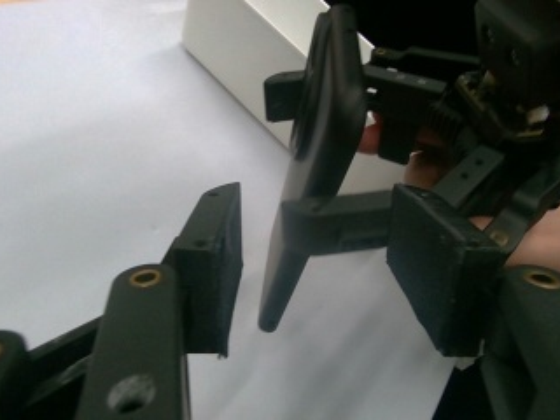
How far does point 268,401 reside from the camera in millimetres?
250

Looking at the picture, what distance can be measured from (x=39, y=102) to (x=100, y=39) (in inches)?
3.92

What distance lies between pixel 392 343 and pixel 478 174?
0.715ft

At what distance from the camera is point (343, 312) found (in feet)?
1.016

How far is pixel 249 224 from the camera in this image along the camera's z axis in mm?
316

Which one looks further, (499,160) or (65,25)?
(65,25)

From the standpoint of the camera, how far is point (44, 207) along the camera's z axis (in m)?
0.256

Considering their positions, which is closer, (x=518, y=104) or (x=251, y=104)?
(x=518, y=104)

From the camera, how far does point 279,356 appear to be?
0.269 m

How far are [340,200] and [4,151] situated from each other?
0.256 meters

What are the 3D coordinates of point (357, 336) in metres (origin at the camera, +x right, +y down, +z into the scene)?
(0.062, 0.101, 0.303)

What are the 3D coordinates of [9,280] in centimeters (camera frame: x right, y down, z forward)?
(-16.2, 4.2, 22.5)

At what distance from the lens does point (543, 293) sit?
0.064 metres

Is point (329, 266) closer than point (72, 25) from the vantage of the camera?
Yes

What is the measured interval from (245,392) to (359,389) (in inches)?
3.50

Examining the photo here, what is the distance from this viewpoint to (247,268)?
0.294m

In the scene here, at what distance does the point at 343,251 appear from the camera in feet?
0.441

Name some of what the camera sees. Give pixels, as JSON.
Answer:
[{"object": "case", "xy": [326, 112]}]
